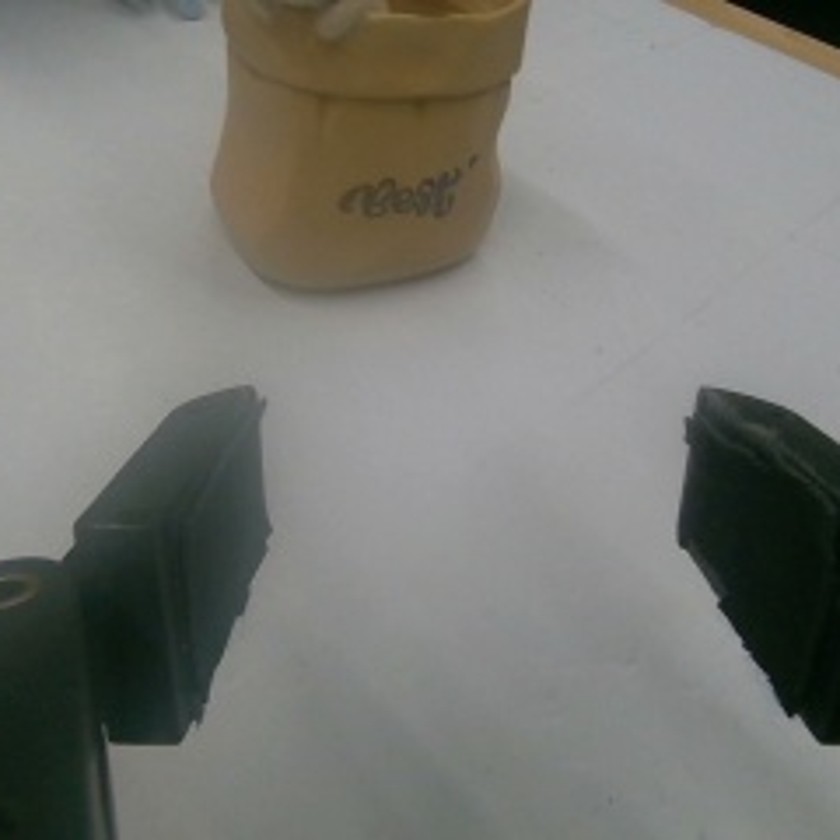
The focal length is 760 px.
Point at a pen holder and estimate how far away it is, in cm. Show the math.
Pixel: (358, 159)
Edges: (222, 145), (495, 145)
Size in the image = 495 - 222 = 273 px
True size ≈ 7.5 cm
Depth = focal length × true size / size in the image = 760 × 7.5 / 273 = 20.9 cm
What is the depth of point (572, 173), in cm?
28.3
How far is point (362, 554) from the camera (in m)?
0.167
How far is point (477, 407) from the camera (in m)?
0.200
